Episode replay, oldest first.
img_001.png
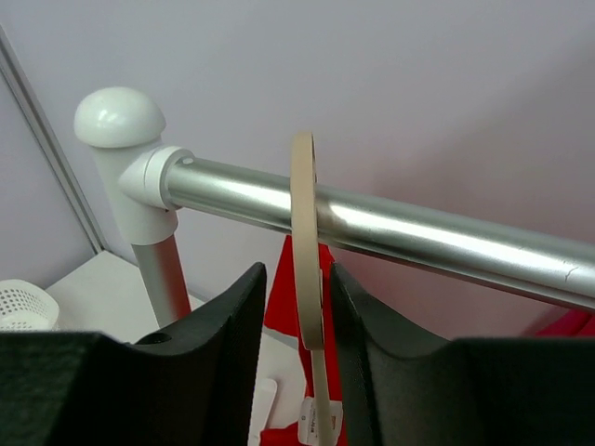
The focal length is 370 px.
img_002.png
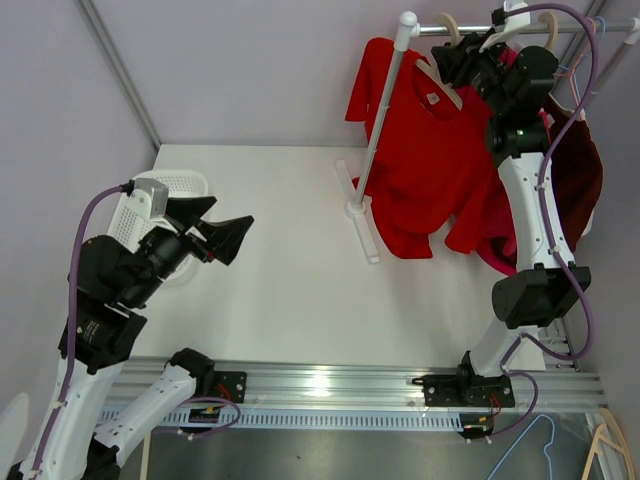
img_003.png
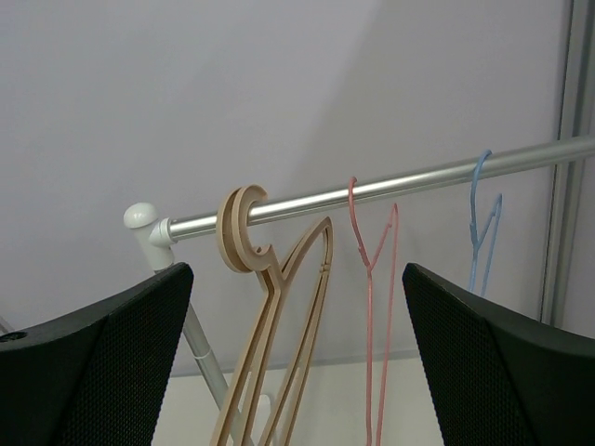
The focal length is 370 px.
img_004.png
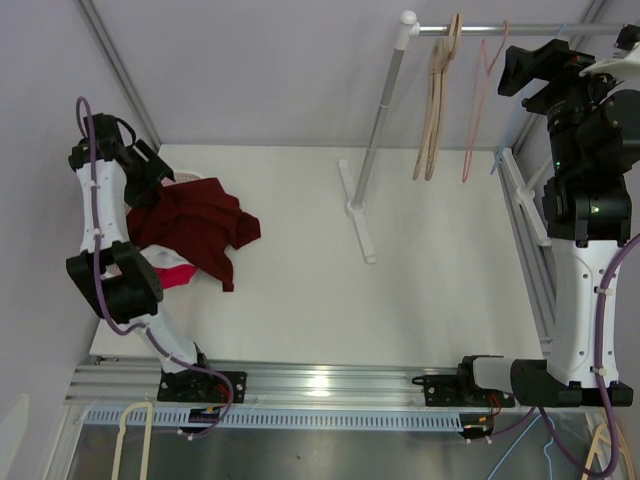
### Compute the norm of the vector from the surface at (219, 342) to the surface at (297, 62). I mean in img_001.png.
0.364 m.

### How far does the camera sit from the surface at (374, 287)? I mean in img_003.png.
0.700 m.

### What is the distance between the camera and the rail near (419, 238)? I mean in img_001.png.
0.110 m.

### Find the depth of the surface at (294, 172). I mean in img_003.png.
0.583 m.

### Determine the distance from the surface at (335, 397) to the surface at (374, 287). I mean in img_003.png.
0.239 m.

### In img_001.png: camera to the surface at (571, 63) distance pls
0.269 m.

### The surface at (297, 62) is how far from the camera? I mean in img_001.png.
0.382 m.

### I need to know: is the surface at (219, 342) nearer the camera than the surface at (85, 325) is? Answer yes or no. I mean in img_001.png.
Yes.

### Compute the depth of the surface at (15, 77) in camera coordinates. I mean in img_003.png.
0.528 m.

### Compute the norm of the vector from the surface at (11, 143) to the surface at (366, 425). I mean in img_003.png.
0.783 m.

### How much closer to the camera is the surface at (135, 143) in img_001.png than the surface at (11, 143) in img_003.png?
0.459 m.

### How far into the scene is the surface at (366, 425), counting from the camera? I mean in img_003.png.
0.664 m.

